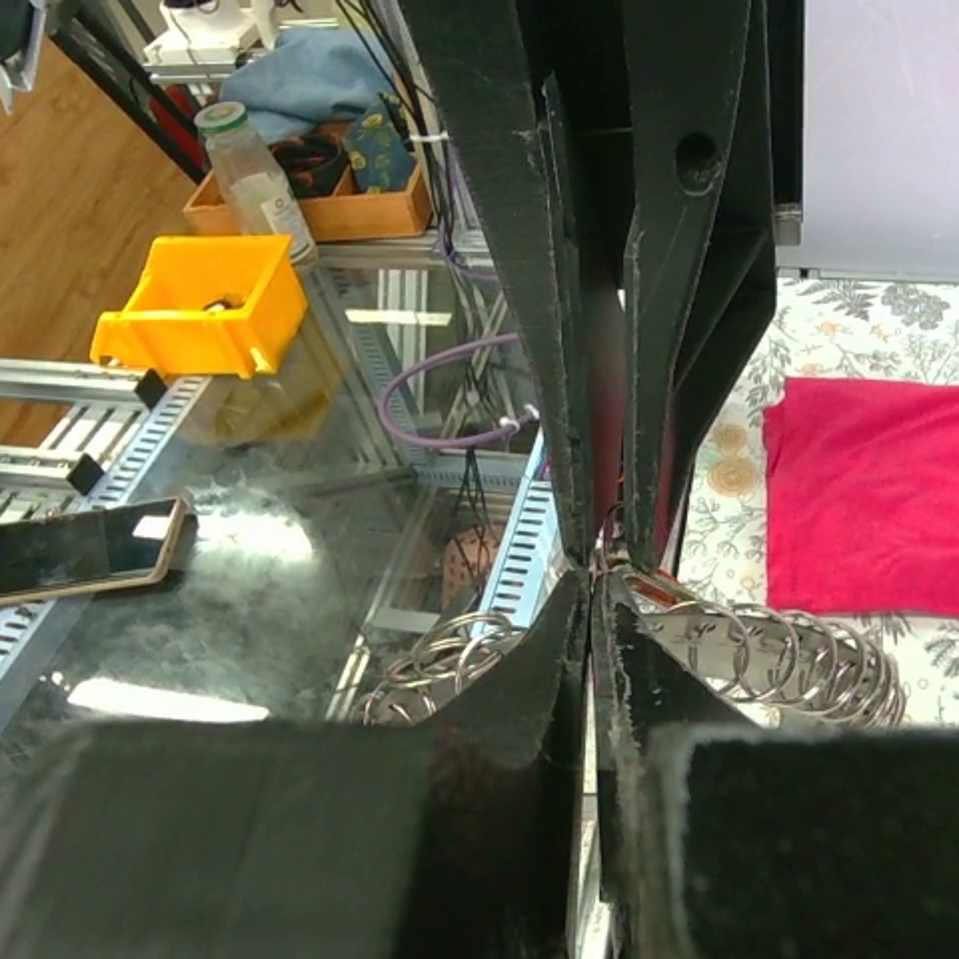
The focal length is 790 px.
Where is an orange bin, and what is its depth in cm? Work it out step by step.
Pixel: (216, 324)
Endpoints: (126, 306), (306, 306)
Size in the image = 306 - 126 = 180 px
True size ~ 16.7 cm
Distance from the camera = focal length * true size / size in the image = 790 * 16.7 / 180 = 73.3 cm
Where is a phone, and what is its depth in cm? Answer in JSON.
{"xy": [68, 554], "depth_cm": 61.3}
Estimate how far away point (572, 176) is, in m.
0.144
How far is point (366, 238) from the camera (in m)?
0.857
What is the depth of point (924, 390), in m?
0.622
